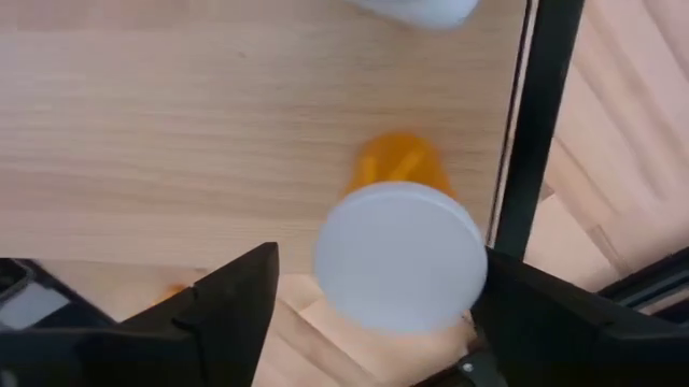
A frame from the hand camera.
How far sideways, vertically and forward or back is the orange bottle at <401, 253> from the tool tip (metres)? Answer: right: 0.004 metres; up: 0.012 metres; back: 0.021 metres
